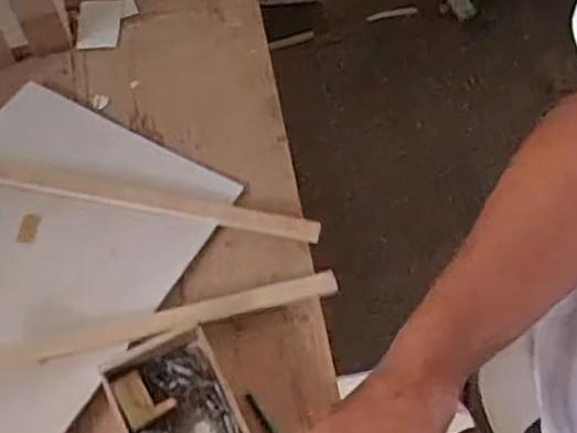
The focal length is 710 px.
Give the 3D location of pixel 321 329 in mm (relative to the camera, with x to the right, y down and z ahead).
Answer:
(34, 116, 735)

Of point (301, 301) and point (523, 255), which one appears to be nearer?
point (523, 255)

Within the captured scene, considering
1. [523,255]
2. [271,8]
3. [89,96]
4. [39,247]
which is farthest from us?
[271,8]

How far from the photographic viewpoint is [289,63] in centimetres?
182.8

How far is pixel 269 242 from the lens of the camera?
0.762 m

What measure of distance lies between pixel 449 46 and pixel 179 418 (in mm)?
1494

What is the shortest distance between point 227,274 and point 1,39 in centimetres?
43.2

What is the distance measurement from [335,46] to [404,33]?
0.638ft

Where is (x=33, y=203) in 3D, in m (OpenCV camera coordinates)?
(-0.284, -0.014, 0.793)

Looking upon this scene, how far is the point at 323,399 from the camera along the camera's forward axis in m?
0.711

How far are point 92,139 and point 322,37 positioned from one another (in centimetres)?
107.3

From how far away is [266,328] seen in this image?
723 mm

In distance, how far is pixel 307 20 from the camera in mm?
1758

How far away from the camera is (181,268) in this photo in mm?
751

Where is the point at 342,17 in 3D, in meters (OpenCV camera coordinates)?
(0.136, -0.502, 1.794)

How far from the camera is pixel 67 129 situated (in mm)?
841

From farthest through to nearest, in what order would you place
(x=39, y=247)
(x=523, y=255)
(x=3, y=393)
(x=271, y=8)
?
(x=271, y=8) > (x=39, y=247) > (x=3, y=393) > (x=523, y=255)

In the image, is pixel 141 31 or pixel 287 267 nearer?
pixel 287 267

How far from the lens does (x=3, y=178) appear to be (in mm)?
797

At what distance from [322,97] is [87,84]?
1067 mm

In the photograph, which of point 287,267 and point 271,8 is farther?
point 271,8

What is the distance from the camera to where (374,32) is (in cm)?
184.7
